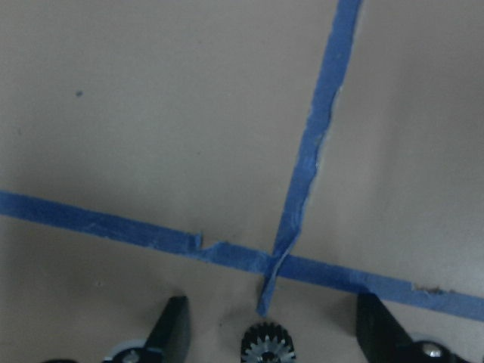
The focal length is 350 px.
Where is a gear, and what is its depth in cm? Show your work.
Location: (266, 342)
Endpoints: (241, 342), (292, 342)
Size in pixels = 292 - 241 = 51 px
Physical size ≈ 2.1 cm
Depth = focal length · physical size / size in pixels = 350 · 2.1 / 51 = 14.4 cm
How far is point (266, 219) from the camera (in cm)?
14.3
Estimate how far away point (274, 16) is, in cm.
13.4
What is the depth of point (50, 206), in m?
0.141
